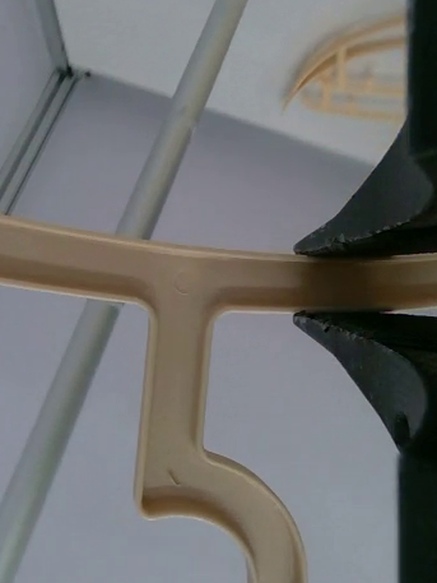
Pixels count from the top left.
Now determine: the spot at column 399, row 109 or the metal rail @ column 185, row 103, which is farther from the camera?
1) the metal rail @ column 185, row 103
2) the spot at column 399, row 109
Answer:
2) the spot at column 399, row 109
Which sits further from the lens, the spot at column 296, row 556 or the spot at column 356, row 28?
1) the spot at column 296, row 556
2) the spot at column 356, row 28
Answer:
2) the spot at column 356, row 28
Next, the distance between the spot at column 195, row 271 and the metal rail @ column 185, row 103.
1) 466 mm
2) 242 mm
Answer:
2) 242 mm
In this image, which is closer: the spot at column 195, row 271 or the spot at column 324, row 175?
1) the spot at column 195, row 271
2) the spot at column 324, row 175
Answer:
1) the spot at column 195, row 271
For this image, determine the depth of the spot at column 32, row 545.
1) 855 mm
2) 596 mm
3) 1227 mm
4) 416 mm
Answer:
2) 596 mm
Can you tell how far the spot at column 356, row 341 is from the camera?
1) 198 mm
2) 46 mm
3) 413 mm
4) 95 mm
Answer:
4) 95 mm
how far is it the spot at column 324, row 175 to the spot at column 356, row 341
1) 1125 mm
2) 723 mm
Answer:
2) 723 mm
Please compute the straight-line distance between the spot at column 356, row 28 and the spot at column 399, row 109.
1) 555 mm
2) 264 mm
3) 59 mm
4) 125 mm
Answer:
4) 125 mm
